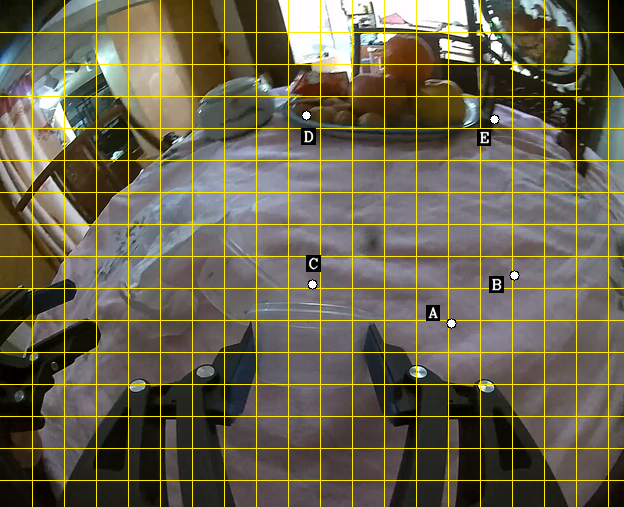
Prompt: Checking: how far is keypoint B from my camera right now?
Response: 11.9 centimeters.

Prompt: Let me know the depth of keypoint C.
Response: 14.7 centimeters.

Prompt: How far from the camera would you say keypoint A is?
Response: 11.4 centimeters.

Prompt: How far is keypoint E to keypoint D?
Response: 31.8 centimeters.

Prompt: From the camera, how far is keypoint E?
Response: 25.8 centimeters.

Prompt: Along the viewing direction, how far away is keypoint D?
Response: 28.3 centimeters.

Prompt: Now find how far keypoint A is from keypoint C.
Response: 8.6 centimeters.

